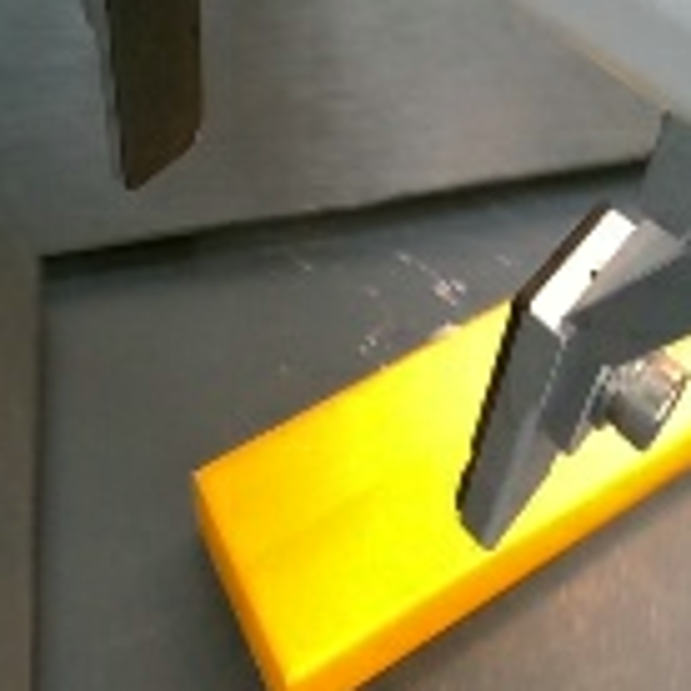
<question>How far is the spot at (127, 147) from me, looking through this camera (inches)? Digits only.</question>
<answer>6.1</answer>
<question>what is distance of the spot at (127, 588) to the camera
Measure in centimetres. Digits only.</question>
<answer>19.9</answer>
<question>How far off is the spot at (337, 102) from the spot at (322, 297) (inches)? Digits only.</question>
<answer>2.0</answer>
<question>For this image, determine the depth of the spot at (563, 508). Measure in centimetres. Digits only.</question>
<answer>20.1</answer>
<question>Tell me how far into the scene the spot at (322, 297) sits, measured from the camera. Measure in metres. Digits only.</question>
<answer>0.265</answer>
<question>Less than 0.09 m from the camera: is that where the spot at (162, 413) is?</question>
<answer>no</answer>
